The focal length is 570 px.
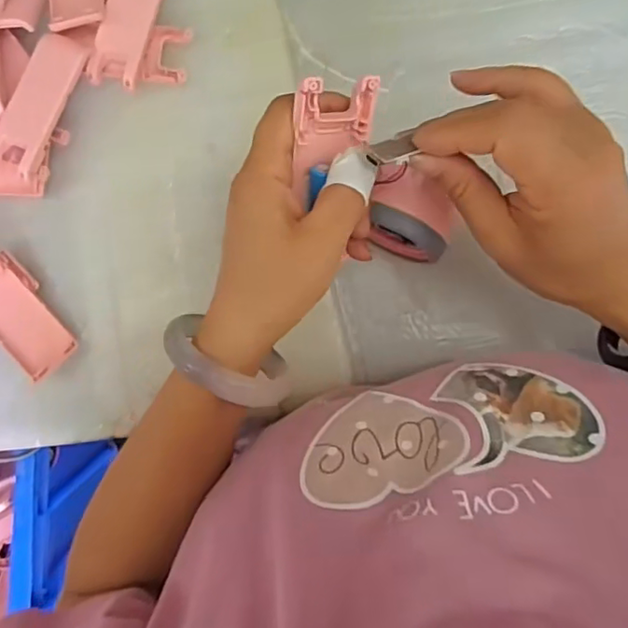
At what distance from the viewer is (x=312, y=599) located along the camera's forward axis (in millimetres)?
236

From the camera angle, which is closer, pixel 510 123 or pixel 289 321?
pixel 510 123

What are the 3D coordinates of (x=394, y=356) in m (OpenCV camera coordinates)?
(0.051, 0.025, 0.402)

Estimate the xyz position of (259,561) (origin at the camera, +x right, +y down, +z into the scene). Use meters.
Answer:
(-0.025, 0.100, 0.258)

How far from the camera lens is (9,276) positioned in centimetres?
38.2

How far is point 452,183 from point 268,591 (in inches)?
7.42

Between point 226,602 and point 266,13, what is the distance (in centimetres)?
35.2

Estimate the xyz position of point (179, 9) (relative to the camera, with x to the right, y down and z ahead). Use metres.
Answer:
(-0.096, -0.216, 0.370)

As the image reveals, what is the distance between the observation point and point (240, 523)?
283 millimetres

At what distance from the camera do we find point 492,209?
0.267m

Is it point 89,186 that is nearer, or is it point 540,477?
point 540,477

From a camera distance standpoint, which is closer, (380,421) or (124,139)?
(380,421)

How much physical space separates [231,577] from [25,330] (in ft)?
0.750

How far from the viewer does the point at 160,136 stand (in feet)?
1.254

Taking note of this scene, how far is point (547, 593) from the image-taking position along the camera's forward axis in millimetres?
226

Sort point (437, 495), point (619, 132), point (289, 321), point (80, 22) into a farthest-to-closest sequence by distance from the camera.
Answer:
point (619, 132), point (80, 22), point (289, 321), point (437, 495)

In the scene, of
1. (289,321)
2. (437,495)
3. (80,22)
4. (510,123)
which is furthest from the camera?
(80,22)

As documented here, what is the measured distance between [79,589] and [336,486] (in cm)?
17.4

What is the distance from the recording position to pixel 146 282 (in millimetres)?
393

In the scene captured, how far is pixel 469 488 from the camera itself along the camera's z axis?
25.7cm

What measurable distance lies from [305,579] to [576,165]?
0.637ft

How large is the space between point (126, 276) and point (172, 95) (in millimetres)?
132

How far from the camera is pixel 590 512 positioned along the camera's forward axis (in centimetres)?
24.5
